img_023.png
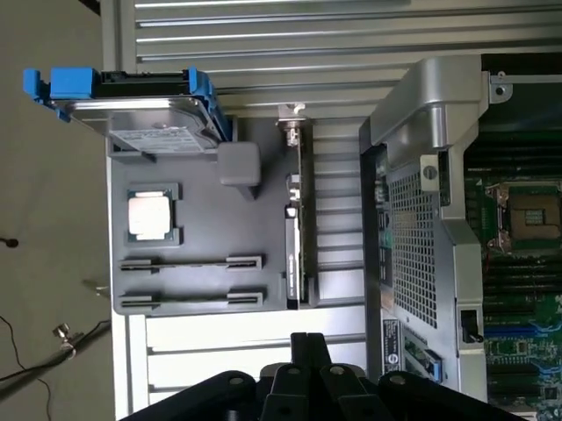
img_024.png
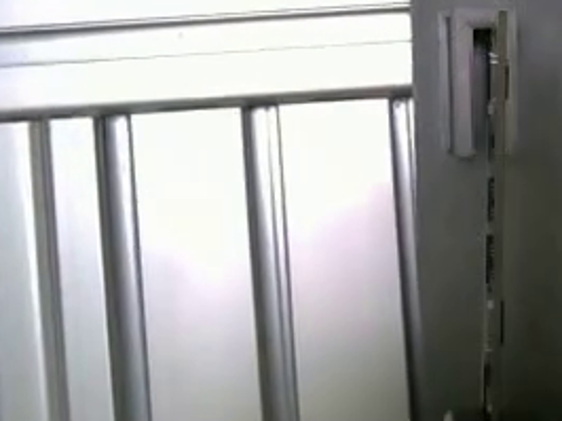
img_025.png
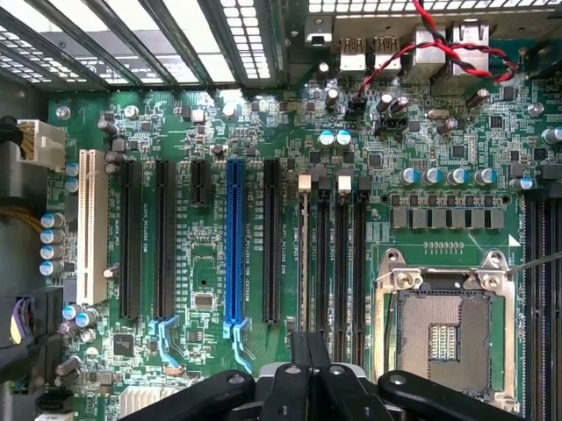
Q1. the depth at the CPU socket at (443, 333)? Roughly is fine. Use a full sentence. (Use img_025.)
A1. The distance from the camera to the CPU socket at (443, 333) is 7in.

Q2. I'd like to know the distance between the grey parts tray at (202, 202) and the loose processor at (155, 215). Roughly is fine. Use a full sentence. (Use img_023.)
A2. The Euclidean distance from the grey parts tray at (202, 202) to the loose processor at (155, 215) measures 2in.

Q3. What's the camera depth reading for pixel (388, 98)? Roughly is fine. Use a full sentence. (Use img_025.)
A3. The depth at pixel (388, 98) is 7in.

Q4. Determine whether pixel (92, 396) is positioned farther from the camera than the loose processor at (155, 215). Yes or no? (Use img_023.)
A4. Yes

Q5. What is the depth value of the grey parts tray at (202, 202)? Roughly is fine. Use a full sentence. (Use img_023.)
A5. The camera is separated from the grey parts tray at (202, 202) by 15in.

